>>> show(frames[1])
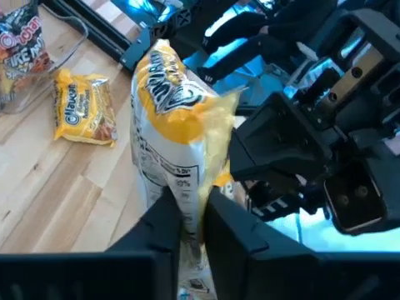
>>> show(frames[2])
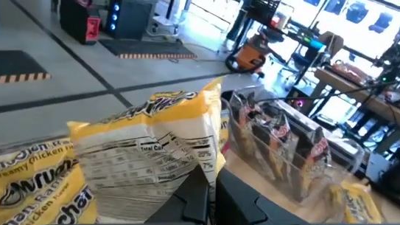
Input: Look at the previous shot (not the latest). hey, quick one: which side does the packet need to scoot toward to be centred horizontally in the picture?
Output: Right
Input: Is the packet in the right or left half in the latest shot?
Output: Right
